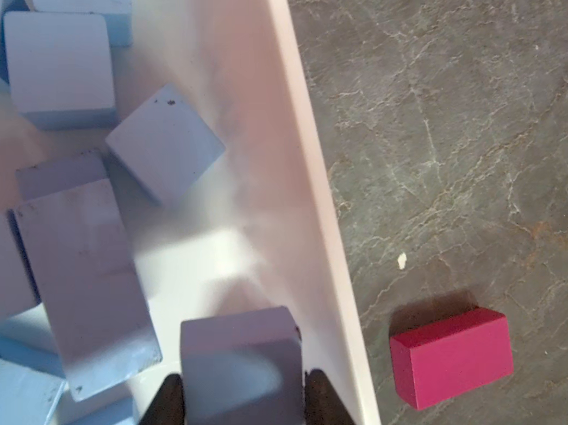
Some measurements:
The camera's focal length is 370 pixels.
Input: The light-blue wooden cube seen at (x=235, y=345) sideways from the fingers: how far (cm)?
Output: left: 0.2
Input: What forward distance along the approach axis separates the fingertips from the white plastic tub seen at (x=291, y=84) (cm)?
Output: 4.1
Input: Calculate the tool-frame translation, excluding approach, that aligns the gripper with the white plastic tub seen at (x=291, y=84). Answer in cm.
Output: right: 1.3 / up: 6.5
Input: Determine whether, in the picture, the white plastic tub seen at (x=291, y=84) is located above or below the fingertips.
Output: above
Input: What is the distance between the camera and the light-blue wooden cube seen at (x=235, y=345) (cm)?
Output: 8.8
